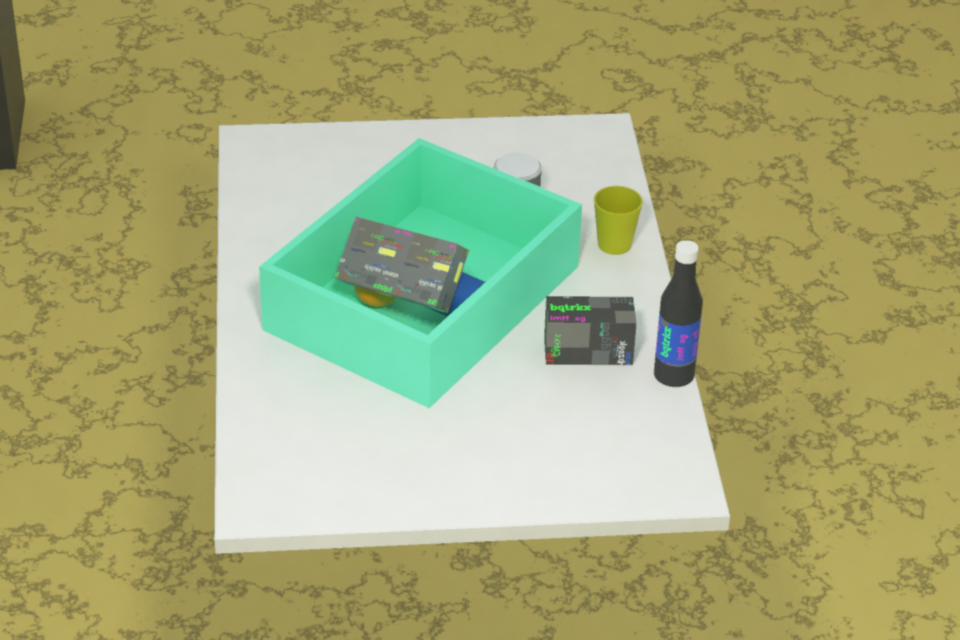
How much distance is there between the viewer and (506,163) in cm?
335.2

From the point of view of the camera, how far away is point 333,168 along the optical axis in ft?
11.549

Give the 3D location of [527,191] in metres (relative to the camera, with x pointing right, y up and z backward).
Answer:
(0.072, 0.195, -3.290)

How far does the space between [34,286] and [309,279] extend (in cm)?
133.2

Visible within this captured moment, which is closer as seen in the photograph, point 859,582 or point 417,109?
point 859,582

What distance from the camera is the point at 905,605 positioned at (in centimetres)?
376.9

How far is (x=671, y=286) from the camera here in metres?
3.031

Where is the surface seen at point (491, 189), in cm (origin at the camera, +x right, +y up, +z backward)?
(1.8, 20.0, -333.2)

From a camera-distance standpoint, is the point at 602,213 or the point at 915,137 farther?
the point at 915,137

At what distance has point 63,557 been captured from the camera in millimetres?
3812

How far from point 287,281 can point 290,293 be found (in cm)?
2.0

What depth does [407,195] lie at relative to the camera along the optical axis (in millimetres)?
3394

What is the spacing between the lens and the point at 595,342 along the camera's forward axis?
3127 mm

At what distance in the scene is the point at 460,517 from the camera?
114.42 inches

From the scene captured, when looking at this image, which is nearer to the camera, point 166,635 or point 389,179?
point 389,179

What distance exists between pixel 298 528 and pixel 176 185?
6.315ft

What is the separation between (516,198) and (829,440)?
1.071m

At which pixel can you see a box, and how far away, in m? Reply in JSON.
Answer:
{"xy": [402, 264], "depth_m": 3.125}
